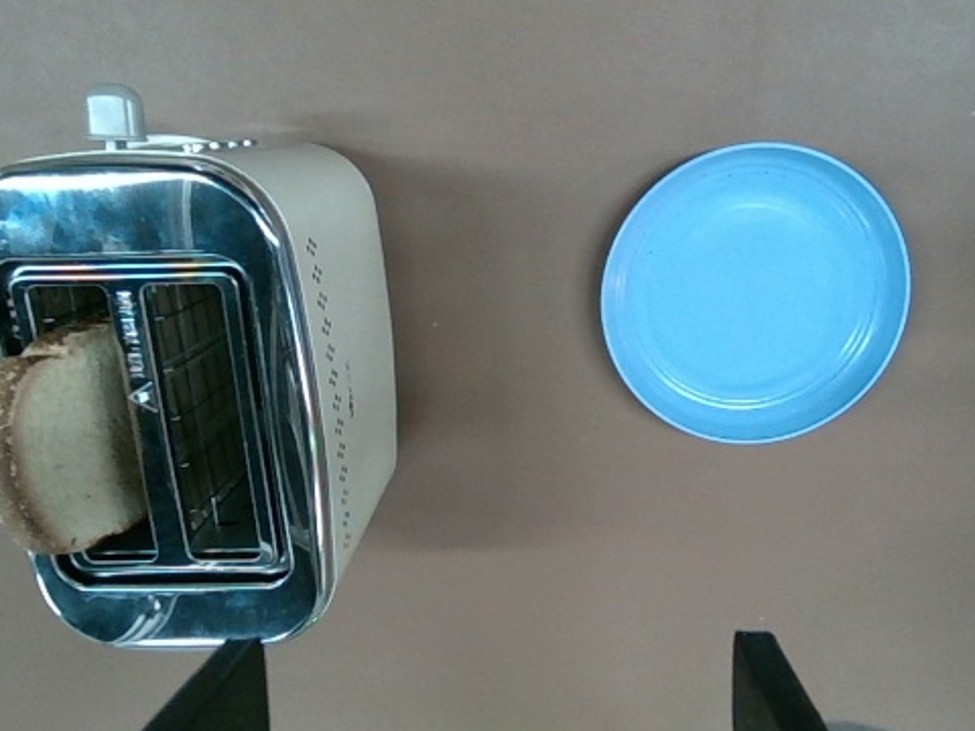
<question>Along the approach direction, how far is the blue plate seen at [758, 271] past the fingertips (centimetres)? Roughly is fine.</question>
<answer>~36 centimetres</answer>
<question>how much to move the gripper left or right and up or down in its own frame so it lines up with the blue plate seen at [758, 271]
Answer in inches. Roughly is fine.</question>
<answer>Right by 6 inches, then up by 3 inches</answer>
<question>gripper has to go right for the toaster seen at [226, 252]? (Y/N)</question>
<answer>N</answer>
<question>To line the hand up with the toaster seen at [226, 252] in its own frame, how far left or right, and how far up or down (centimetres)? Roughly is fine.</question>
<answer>Left by 13 centimetres, then up by 9 centimetres</answer>
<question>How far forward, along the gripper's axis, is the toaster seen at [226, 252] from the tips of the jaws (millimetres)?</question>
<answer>~184 millimetres</answer>
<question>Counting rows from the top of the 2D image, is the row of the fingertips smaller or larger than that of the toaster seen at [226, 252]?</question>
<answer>Larger</answer>
